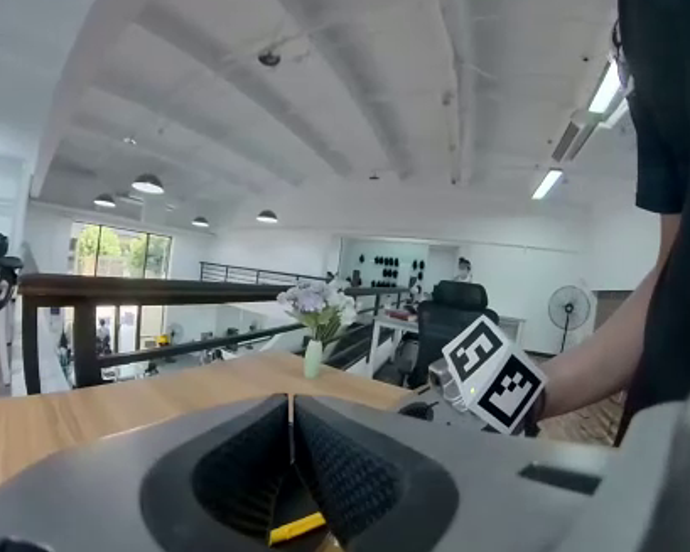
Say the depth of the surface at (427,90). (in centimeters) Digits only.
285.2
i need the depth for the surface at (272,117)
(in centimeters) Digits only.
349.0
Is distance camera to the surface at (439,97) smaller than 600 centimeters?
yes
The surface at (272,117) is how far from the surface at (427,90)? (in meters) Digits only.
2.287
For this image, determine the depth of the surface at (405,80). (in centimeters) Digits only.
273.1
